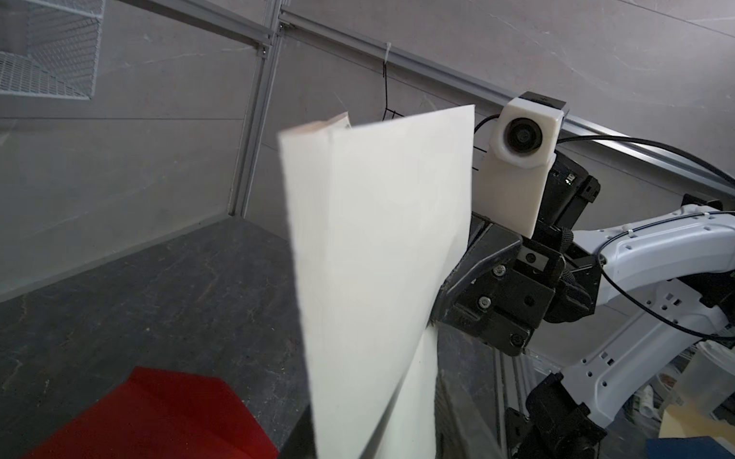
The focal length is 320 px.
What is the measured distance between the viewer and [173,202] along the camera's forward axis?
0.71m

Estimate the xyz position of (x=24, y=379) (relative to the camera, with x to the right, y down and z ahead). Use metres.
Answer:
(-0.384, 0.157, 0.399)

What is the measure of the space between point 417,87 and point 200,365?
613 millimetres

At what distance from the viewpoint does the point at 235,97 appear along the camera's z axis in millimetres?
743

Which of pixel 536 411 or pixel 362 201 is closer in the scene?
pixel 362 201

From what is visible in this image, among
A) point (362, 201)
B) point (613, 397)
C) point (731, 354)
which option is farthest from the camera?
point (731, 354)

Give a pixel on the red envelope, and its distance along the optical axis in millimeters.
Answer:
[152, 437], 388 millimeters

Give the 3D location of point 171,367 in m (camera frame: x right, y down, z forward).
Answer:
(-0.263, 0.172, 0.465)

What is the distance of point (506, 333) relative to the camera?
7.97 inches

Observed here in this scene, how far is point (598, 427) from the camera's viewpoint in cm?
40.3

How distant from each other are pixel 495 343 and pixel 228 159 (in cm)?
77.0

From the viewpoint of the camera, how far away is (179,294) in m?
0.57

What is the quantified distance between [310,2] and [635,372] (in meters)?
0.85

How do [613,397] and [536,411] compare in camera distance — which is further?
[536,411]

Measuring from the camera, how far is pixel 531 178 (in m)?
0.19

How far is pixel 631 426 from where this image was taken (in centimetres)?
64.4

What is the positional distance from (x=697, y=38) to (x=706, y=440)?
0.70 m

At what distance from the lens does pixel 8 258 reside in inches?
19.07
